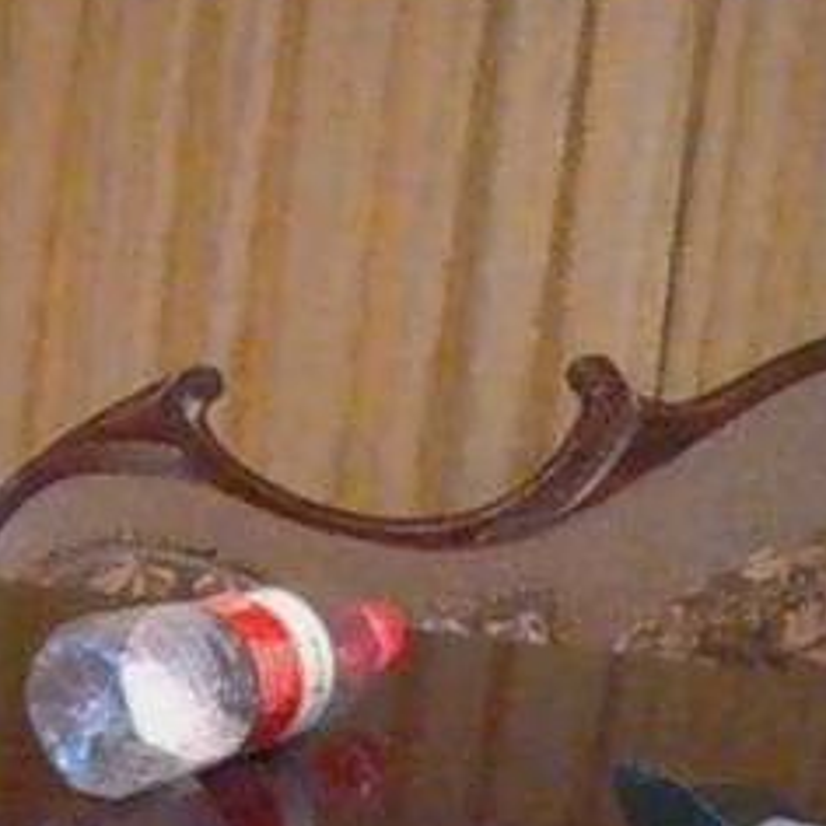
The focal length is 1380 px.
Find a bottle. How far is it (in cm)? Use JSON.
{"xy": [152, 694], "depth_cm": 48.1}
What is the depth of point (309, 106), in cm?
239.7
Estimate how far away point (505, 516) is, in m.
1.950
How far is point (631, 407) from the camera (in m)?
1.950
